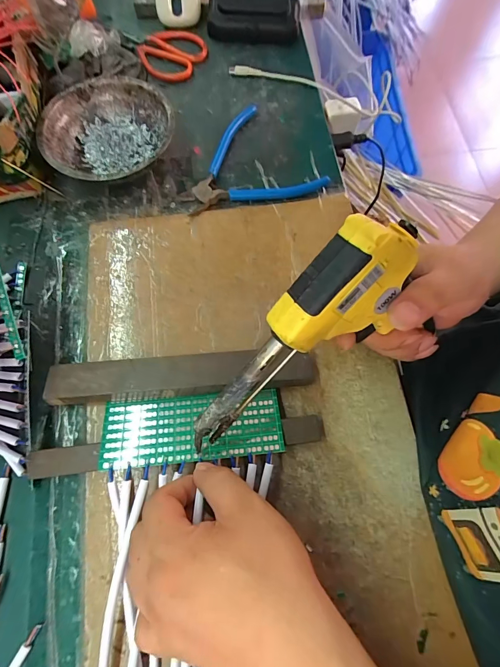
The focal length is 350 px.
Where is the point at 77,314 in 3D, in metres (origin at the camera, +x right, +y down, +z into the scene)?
(-0.156, -0.017, 0.318)

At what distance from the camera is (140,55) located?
0.424 meters

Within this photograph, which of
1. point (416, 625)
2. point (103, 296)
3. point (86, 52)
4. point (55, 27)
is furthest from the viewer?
point (55, 27)

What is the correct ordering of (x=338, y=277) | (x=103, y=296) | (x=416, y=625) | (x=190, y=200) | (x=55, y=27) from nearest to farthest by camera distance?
(x=338, y=277) → (x=416, y=625) → (x=103, y=296) → (x=190, y=200) → (x=55, y=27)

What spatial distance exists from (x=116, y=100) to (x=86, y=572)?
1.426ft

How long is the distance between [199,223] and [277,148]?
12.5 centimetres

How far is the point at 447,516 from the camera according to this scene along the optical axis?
23.7 centimetres

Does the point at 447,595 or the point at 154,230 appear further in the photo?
the point at 154,230

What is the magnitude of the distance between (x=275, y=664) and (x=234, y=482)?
85 millimetres

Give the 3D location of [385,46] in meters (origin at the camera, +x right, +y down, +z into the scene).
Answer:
(0.478, -1.011, 1.240)

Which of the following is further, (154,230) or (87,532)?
(154,230)

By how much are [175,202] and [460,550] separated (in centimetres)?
37.3

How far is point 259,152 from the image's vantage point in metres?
0.379

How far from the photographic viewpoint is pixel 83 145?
14.69 inches

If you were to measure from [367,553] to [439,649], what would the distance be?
0.070 metres

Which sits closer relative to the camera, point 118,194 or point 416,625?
point 416,625

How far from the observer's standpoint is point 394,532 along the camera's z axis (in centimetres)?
25.9

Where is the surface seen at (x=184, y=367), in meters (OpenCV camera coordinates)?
(-0.052, 0.027, 0.280)

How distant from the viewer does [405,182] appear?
946 millimetres

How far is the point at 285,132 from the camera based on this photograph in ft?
1.279

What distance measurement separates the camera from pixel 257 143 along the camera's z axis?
385 millimetres

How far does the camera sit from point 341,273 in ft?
0.608

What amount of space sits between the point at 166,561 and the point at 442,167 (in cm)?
174.1
